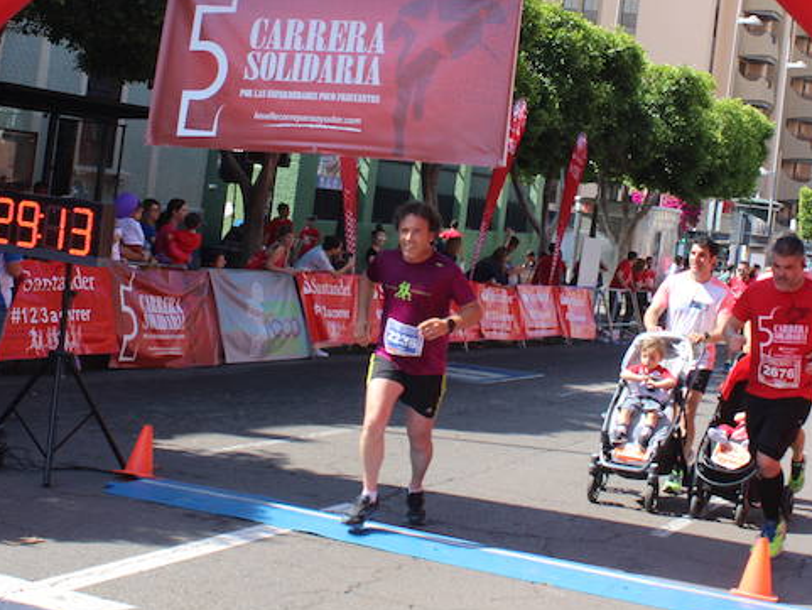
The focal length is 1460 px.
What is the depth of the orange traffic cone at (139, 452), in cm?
879.7
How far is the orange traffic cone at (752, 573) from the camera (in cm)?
721.1
